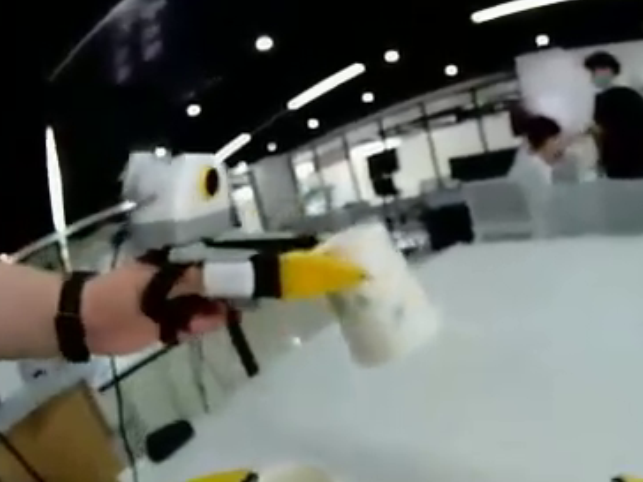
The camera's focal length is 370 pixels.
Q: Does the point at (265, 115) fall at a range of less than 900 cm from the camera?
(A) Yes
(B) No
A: A
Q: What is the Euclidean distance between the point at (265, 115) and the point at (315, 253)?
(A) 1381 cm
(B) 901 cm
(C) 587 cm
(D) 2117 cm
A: C
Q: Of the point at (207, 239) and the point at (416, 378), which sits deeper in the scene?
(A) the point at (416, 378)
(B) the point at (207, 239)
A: A
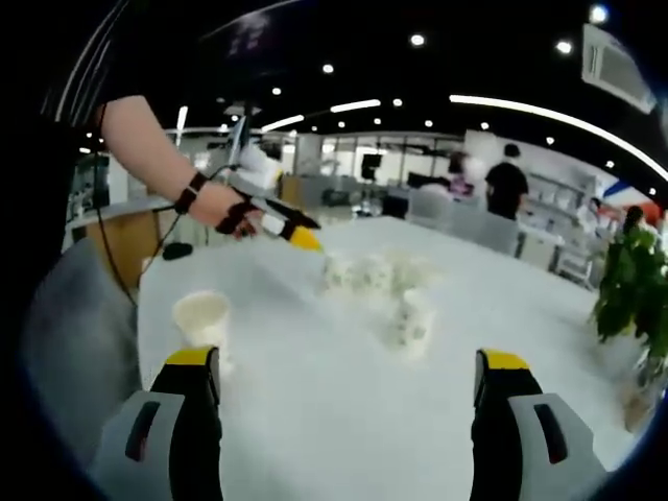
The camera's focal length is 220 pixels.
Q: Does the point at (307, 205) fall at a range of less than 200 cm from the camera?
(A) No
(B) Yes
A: A
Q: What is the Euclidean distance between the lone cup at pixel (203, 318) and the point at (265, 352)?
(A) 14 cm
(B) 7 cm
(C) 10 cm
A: C
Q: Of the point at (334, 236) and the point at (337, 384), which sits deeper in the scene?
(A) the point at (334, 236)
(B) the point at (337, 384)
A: A
